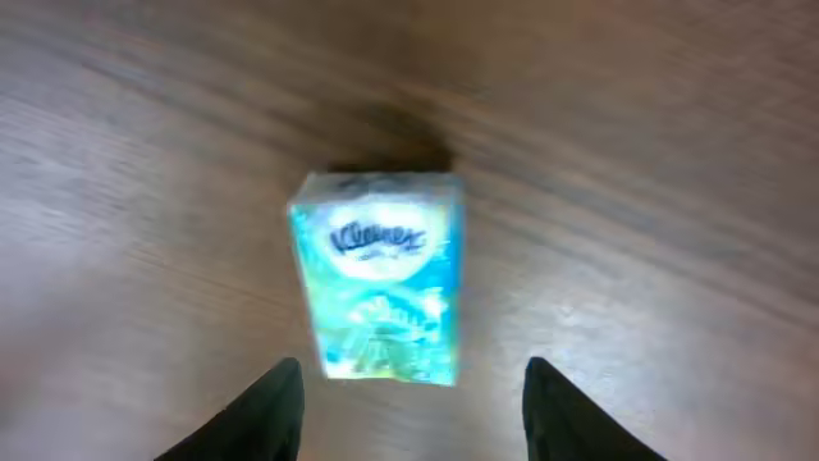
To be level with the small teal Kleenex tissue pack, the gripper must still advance 0.047 metres.
